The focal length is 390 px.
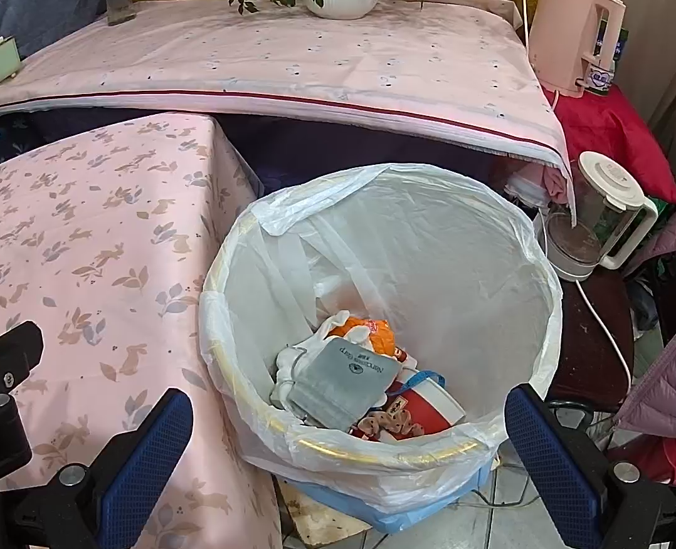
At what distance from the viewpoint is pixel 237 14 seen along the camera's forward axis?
720 mm

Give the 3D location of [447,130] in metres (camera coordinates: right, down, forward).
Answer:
(0.116, -0.156, 0.387)

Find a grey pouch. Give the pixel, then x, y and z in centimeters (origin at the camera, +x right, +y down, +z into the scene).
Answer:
(342,374), at (0.4, 9.4, 36.0)

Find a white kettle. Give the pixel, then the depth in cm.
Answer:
[597,214], 52.8 cm

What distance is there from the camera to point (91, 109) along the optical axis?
501mm

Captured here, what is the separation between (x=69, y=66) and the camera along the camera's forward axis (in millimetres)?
607

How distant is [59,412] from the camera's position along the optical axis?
20.0 centimetres

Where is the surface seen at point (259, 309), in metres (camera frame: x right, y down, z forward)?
(-0.065, 0.029, 0.321)

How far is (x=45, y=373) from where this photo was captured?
0.714 ft

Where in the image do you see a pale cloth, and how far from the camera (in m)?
[284, 51], 0.527 m

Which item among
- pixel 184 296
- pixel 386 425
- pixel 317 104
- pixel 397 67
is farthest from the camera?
pixel 397 67

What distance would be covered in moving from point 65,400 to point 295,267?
225 mm

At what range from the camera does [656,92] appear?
0.71 meters

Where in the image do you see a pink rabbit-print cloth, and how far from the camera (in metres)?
(52, 253), 0.295 metres

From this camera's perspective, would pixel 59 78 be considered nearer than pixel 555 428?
No

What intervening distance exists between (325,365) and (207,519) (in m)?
0.21

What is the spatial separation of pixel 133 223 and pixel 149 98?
26.0 cm

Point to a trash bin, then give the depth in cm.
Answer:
[384, 264], 40.0 cm

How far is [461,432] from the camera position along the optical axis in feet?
0.61

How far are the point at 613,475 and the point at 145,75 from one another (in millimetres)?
622

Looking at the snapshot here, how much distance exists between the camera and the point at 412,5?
78.7 cm

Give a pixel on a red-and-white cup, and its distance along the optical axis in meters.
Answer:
(426, 405), 0.357 meters

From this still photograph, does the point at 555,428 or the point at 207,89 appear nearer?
the point at 555,428
